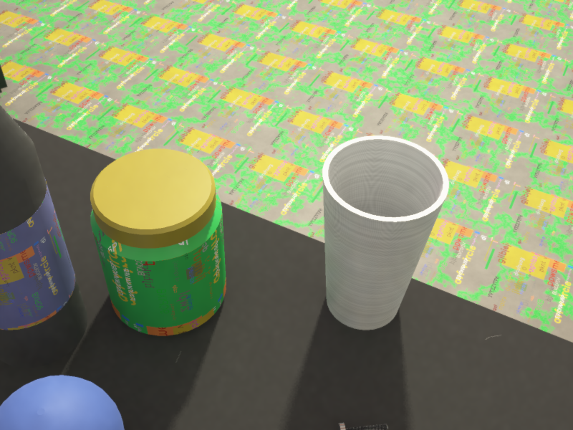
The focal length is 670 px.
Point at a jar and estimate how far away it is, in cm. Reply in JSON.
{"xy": [160, 240], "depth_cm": 35.6}
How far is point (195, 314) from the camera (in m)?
0.409
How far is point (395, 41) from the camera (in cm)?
212.1
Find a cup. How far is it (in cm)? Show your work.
Location: (373, 243)
Endpoints: (323, 210), (422, 252)
Size in the image = √((422 - 323)² + (252 - 210)²) = 108 px
Physical size ≈ 6.0 cm
Depth = focal length · physical size / size in the image = 670 · 6.0 / 108 = 37.2 cm
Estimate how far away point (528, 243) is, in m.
1.536
